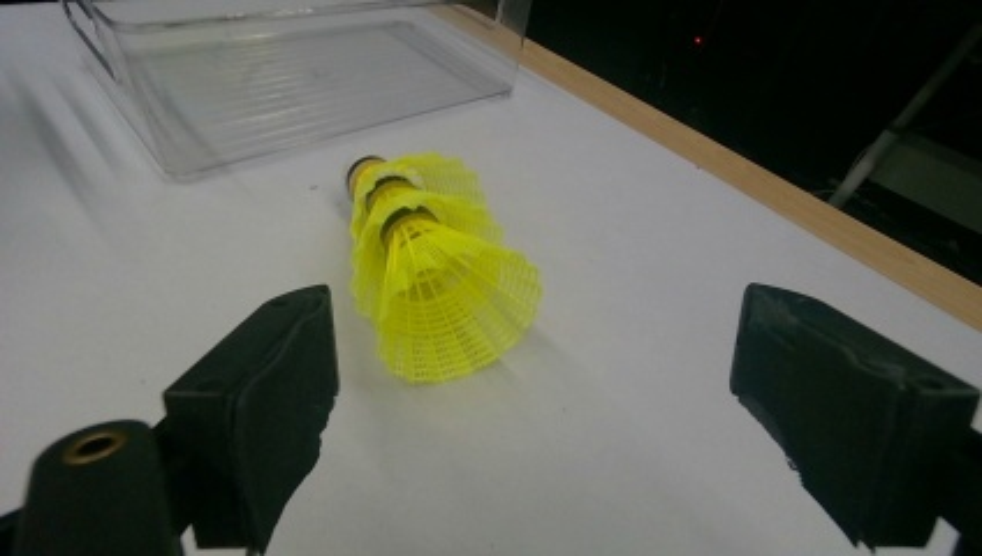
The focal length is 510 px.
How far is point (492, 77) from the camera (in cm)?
39.4
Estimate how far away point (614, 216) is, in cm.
30.6
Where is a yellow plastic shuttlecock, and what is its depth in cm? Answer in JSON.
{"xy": [445, 288], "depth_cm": 21.8}
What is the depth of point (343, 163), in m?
0.30
